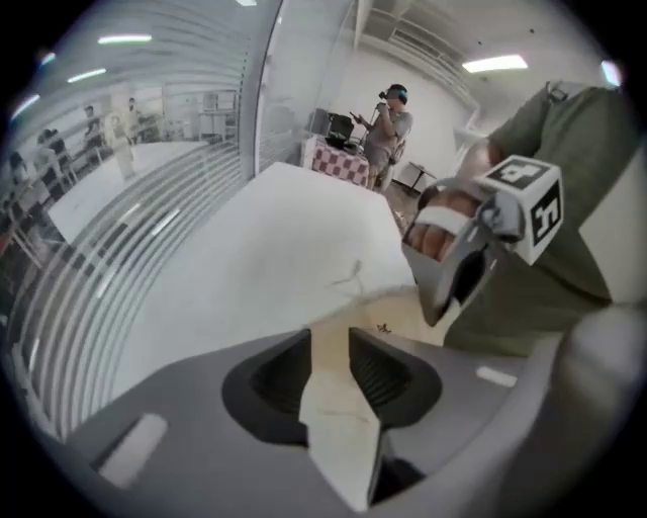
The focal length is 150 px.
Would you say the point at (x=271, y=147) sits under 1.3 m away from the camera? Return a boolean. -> True
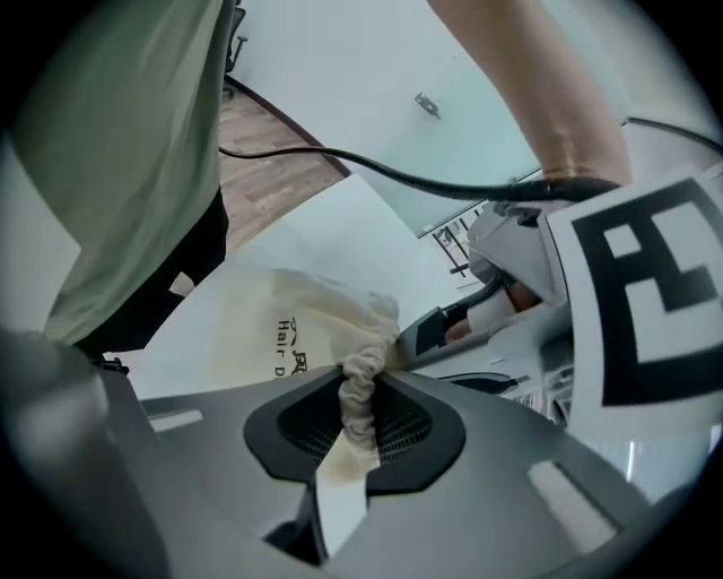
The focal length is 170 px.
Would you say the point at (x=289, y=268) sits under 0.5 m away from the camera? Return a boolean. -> True
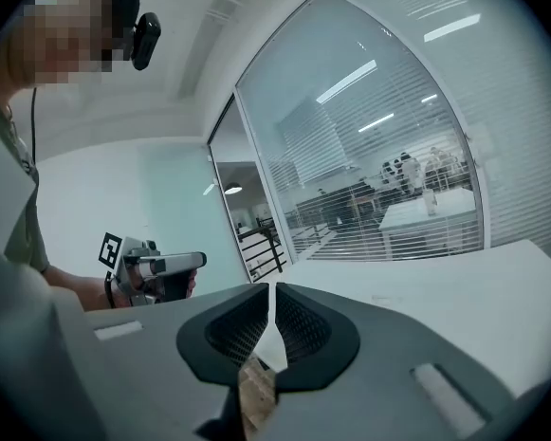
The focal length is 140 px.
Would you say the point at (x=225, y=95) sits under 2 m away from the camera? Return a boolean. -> True
